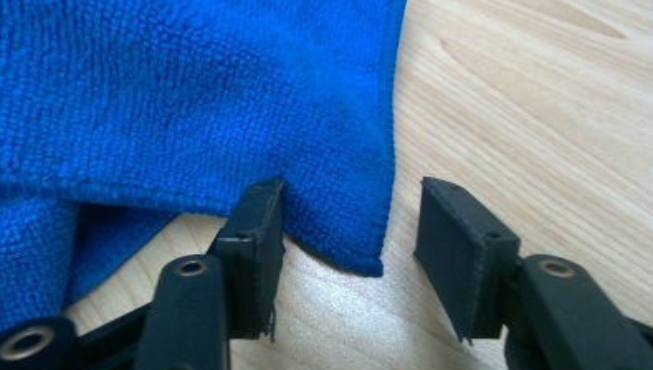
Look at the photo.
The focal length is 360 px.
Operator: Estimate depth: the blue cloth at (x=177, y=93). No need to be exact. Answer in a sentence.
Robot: It's about 10 cm away.
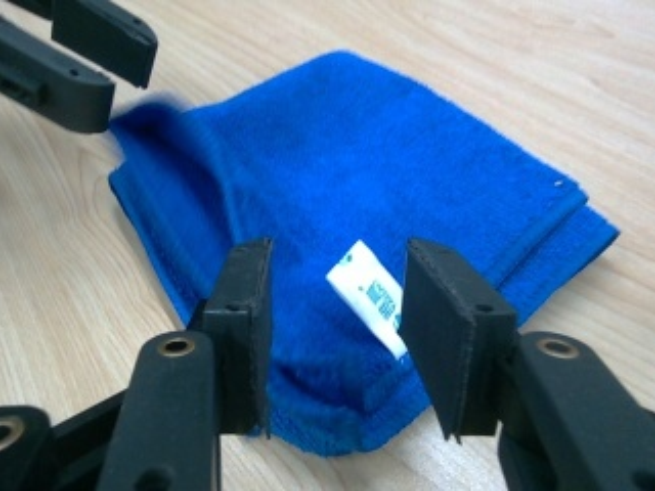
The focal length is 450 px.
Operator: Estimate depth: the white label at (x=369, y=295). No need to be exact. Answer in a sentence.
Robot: It's about 13 cm away.
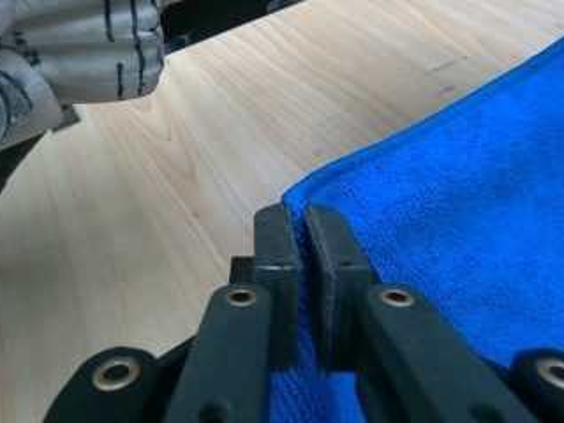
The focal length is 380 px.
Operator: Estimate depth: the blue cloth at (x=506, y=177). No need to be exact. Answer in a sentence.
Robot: It's about 18 cm away.
